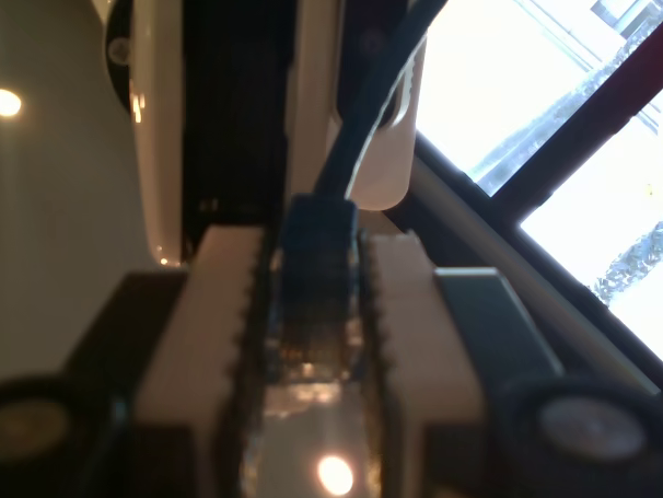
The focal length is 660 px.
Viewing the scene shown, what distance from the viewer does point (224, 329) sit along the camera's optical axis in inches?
3.40

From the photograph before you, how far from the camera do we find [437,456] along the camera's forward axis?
0.07 m

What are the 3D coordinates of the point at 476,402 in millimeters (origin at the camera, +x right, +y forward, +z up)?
(16, 74, -17)

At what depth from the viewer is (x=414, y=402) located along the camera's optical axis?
76 millimetres

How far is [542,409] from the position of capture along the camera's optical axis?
68mm

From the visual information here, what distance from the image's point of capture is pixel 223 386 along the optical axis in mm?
76

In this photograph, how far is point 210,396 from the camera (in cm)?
7.6

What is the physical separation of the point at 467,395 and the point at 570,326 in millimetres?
2221

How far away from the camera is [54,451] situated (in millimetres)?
62

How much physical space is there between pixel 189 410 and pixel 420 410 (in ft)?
0.08

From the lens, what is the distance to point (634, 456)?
6.2 centimetres

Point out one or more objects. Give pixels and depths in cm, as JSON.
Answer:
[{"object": "plug", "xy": [310, 310], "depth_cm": 10.6}]

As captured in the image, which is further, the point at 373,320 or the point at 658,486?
the point at 373,320

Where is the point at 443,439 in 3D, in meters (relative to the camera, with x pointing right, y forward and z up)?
(0.012, 0.070, -0.020)

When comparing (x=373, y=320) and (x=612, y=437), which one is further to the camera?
(x=373, y=320)
